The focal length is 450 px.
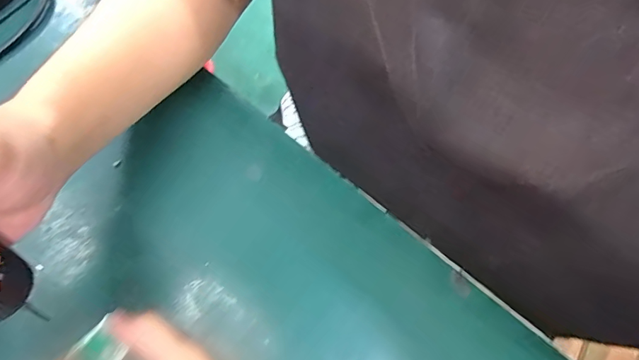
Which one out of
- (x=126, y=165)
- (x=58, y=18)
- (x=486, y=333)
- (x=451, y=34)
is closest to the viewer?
(x=451, y=34)

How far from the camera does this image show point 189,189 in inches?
12.63

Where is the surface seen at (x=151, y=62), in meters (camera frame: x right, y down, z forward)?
(-0.115, -0.080, 0.296)

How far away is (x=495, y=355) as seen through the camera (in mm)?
287

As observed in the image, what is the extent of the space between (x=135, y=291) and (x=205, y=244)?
0.170 feet

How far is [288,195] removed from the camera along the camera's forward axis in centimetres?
32.6

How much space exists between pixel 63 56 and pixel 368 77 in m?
0.196

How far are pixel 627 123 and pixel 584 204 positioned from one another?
0.061m

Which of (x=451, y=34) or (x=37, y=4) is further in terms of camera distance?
(x=37, y=4)

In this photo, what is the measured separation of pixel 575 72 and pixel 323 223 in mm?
177

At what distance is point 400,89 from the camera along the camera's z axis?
0.299 metres

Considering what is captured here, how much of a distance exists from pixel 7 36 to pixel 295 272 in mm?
320

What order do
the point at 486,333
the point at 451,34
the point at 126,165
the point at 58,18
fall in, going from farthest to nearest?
the point at 58,18 → the point at 126,165 → the point at 486,333 → the point at 451,34

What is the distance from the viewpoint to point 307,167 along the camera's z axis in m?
0.336

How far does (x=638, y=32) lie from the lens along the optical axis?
6.93 inches

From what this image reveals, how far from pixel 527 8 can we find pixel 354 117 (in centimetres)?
17.2

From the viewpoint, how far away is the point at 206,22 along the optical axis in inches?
13.47

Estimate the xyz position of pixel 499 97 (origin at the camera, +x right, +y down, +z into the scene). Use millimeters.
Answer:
(93, -43, 242)

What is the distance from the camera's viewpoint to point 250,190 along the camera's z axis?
0.322 metres

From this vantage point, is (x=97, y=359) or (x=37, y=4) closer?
(x=97, y=359)

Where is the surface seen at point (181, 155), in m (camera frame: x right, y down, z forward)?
(-0.106, -0.019, 0.338)

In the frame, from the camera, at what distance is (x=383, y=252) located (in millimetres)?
317

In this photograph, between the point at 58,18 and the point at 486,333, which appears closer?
the point at 486,333
